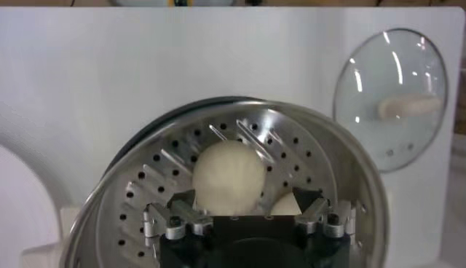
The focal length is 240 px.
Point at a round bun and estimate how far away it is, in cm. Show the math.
Location: (228, 178)
Opposite edges: (192, 178), (266, 178)
Apparent size = 266 - 192 = 74 px
Actual size ≈ 7.3 cm
Depth = focal length × actual size / apparent size = 240 × 7.3 / 74 = 23.7 cm
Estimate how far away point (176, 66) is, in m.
0.37
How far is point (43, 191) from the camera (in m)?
0.33
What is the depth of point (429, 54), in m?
0.50
